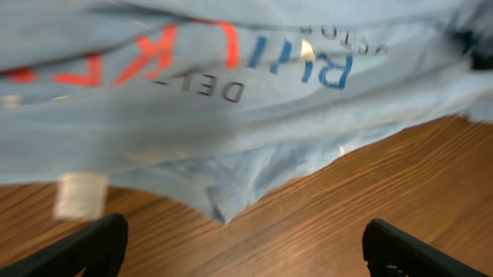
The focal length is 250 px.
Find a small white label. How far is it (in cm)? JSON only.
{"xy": [82, 185], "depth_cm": 16.8}
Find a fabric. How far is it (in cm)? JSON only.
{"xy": [197, 97], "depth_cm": 17.9}
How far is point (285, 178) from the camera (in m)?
0.202
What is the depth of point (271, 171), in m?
0.199
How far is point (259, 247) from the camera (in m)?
0.199
